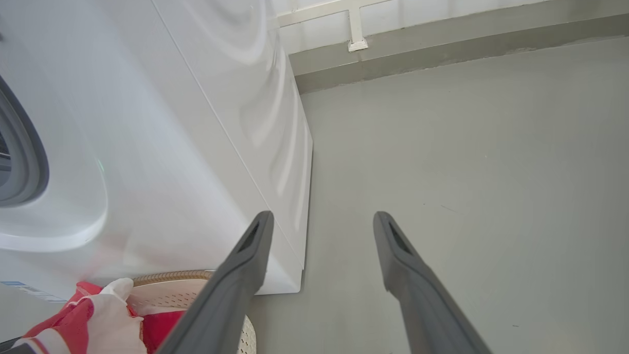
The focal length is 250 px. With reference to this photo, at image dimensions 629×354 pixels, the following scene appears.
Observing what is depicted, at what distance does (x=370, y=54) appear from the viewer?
3.287ft

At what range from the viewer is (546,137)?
55.3cm

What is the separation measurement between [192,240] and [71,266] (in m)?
0.251

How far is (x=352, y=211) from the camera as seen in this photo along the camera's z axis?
0.549 m

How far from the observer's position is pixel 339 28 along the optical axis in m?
1.094

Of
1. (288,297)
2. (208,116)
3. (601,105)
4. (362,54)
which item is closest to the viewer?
(208,116)

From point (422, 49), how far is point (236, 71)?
0.839m

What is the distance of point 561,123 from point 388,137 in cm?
38.7

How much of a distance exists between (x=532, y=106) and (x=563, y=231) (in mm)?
396

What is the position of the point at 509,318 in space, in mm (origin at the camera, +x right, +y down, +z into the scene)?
(264, 191, 321)

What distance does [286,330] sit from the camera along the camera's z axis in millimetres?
397

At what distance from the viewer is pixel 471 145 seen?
0.600 metres

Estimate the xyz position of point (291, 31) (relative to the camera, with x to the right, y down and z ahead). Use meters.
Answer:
(-0.095, -0.607, 1.121)

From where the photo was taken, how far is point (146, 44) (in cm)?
17.5

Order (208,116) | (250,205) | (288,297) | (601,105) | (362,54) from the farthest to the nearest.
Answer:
(362,54) → (601,105) → (288,297) → (250,205) → (208,116)

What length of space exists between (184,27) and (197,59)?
0.025 metres

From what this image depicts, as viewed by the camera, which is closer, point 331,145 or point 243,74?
point 243,74

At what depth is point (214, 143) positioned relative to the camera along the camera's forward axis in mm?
241

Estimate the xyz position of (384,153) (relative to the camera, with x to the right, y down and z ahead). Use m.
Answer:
(0.183, -0.061, 0.668)

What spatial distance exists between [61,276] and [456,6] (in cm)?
147.6

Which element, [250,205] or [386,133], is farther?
[386,133]

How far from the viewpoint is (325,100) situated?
39.23 inches
